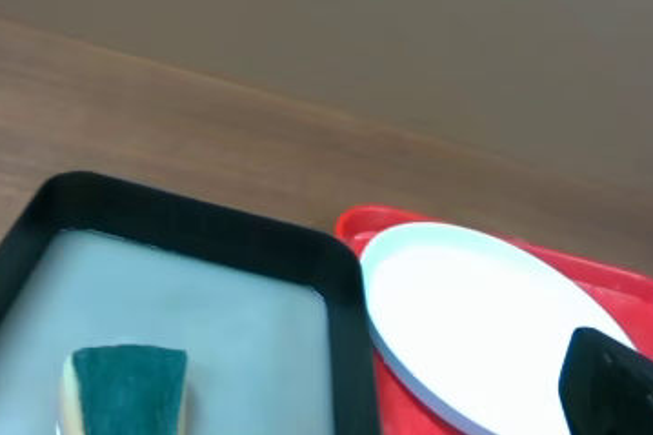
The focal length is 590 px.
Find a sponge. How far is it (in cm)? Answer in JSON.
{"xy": [124, 381], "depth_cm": 24.4}
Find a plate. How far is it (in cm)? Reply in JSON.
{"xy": [479, 312], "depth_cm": 39.4}
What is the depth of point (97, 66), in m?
0.56
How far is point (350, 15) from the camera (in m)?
0.58
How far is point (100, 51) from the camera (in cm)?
59.5
